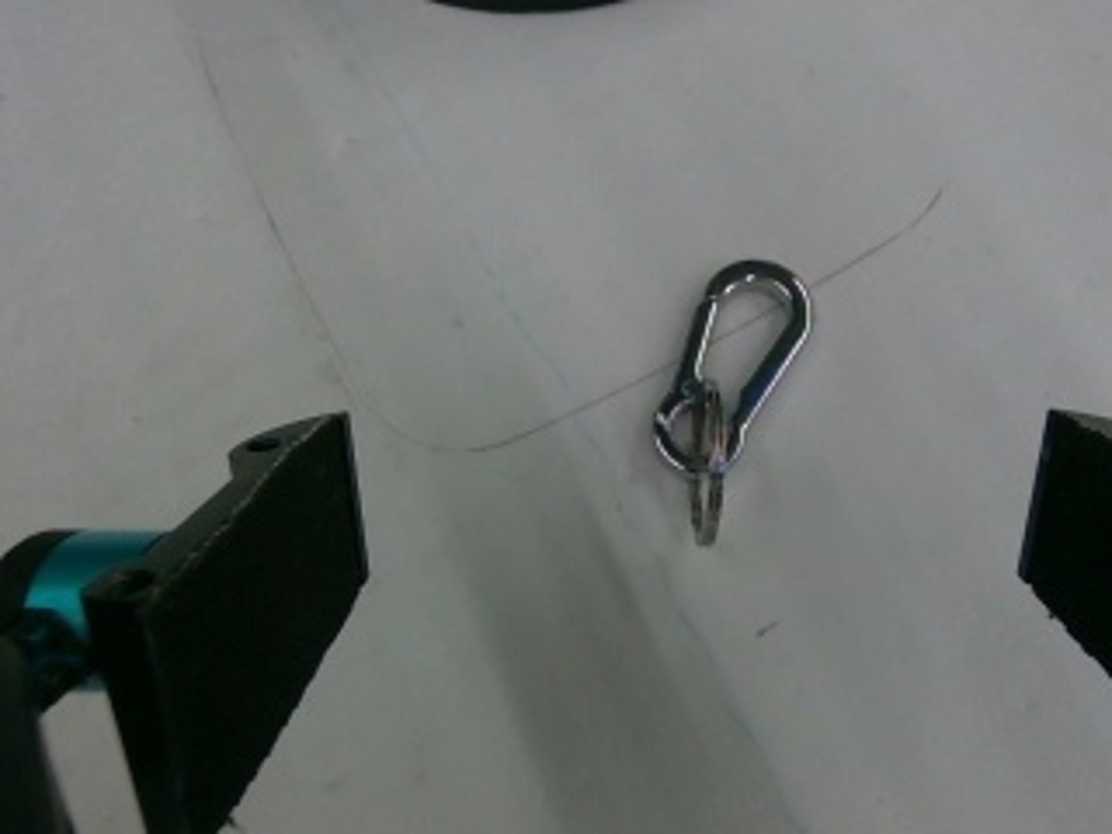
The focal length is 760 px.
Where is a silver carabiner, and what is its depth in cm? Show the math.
Position in the image: (707, 460)
Endpoints: (681, 471), (778, 267)
Size in pixels = √((778 − 681)² + (471 − 267)²) = 226 px
True size ≈ 4.8 cm
Distance = focal length × true size / size in pixels = 760 × 4.8 / 226 = 16.1 cm
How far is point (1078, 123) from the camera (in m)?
0.168
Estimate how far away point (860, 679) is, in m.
0.139
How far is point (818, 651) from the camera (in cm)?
14.1
